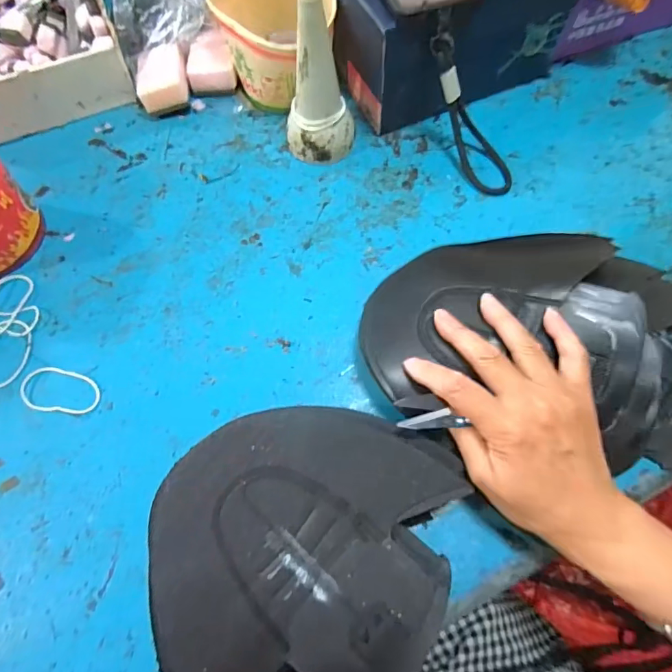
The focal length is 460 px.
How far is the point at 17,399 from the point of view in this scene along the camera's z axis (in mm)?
376

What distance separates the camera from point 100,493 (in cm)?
34.8

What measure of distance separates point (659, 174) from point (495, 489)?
14.71 inches

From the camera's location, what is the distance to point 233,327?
1.294ft

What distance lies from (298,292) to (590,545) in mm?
278

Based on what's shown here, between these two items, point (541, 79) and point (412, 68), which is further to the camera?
point (541, 79)

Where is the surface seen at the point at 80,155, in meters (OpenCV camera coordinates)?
(-0.270, -0.192, 0.485)

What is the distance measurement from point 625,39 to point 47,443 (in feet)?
2.384

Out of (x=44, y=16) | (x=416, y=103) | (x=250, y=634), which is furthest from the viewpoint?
(x=44, y=16)

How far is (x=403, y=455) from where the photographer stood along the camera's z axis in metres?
0.298

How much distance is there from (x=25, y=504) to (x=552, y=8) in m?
0.623

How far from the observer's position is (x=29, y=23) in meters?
0.483

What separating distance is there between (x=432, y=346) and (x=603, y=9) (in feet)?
1.426

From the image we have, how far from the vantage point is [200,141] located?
1.586 ft

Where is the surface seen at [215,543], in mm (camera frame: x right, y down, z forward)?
(-74, 127, 285)

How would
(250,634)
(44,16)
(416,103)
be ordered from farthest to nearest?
(44,16) > (416,103) > (250,634)

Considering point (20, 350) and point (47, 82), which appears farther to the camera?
point (47, 82)

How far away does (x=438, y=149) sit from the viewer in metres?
0.467

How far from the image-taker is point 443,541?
32.4cm

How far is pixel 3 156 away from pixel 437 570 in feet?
1.857

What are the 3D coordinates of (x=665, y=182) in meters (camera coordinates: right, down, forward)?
(0.321, -0.149, 0.438)

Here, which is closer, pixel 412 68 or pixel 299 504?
pixel 299 504

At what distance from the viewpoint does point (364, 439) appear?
0.303 meters
